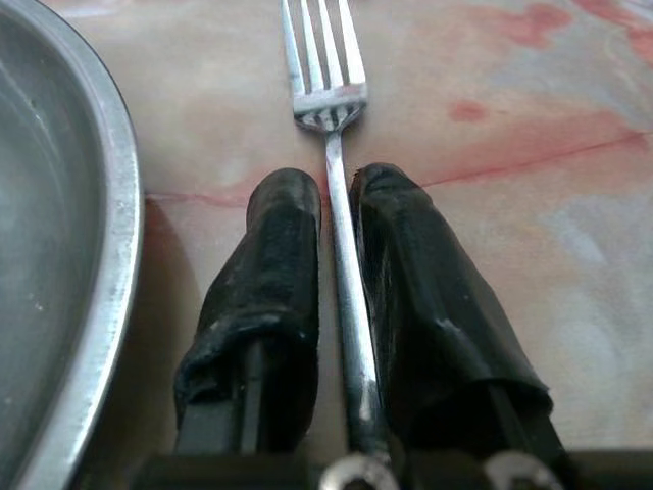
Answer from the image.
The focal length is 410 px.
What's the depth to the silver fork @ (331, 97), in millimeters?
133 mm, roughly.
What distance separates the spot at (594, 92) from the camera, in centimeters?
About 14.5 cm.
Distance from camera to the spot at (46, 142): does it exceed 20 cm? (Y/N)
N
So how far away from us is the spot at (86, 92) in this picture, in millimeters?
About 82 mm from the camera.
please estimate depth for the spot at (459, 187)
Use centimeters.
Approximately 11.6 cm.
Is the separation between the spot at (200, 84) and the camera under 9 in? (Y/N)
Y
